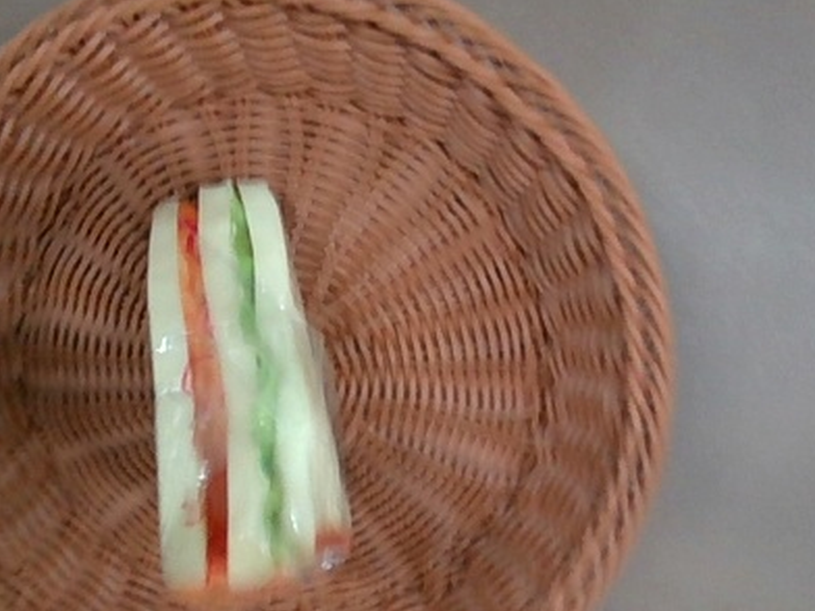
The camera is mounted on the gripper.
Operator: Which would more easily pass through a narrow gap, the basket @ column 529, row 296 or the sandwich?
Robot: the sandwich
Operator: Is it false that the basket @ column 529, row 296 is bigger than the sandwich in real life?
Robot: no
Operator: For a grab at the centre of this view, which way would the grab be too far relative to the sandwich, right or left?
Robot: right
